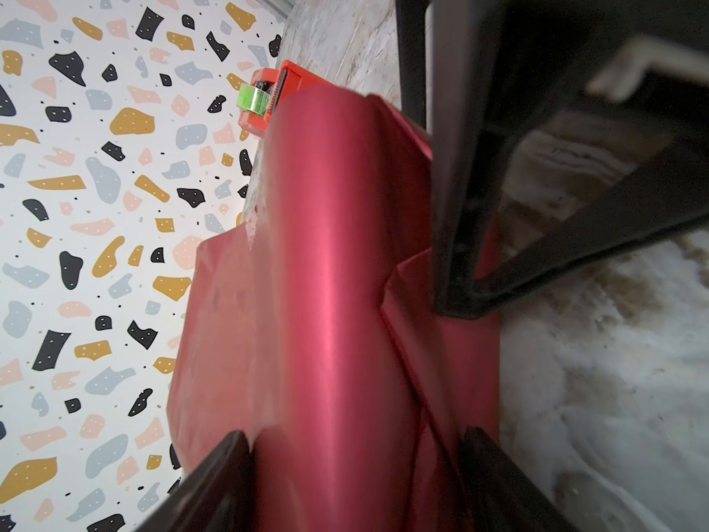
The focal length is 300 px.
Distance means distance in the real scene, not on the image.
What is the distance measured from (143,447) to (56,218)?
351 mm

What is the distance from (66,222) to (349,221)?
56.4cm

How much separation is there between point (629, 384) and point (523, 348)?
3.0 cm

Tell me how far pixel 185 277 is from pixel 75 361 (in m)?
0.18

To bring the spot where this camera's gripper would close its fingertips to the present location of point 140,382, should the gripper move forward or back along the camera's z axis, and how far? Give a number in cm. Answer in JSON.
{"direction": "forward", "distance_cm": 38.6}

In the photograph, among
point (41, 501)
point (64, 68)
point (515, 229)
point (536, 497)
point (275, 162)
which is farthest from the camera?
point (64, 68)

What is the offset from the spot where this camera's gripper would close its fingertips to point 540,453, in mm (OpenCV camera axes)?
(61, 2, 3)

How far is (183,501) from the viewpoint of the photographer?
0.07 metres

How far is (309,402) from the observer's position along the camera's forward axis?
0.205ft

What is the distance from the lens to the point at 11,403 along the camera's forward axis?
396 millimetres

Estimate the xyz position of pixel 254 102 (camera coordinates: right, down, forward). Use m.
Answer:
(-0.094, -0.143, 0.289)

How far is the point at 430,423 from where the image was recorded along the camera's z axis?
73 mm

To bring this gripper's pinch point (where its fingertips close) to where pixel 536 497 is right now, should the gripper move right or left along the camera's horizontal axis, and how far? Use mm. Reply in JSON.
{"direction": "right", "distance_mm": 40}

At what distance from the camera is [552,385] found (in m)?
0.10

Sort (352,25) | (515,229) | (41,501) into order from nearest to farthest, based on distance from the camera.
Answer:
(515,229) < (352,25) < (41,501)

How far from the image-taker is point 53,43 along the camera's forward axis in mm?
453

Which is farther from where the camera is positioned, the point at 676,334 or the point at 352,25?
the point at 352,25

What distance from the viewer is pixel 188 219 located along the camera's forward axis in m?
0.53

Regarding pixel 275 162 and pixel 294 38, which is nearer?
pixel 275 162

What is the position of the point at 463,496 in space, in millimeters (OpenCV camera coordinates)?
(30, 59, 78)

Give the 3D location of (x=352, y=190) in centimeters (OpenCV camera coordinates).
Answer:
(-0.1, -1.7, 7.4)

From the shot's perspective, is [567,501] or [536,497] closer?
[536,497]

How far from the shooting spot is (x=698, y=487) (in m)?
0.07

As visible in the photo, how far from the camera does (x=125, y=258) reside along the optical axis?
0.48m

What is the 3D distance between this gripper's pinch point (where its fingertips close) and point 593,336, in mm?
83

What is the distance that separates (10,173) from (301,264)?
583mm

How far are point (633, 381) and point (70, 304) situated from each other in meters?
0.61
